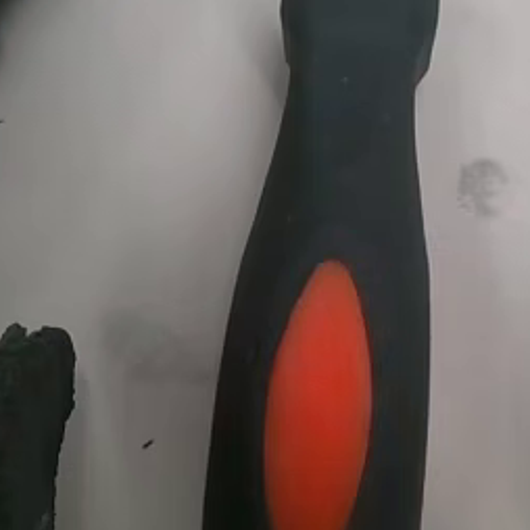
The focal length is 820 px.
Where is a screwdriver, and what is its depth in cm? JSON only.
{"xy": [316, 462], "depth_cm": 8.4}
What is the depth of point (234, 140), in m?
0.12
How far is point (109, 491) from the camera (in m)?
0.10
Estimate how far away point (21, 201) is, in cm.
11.5
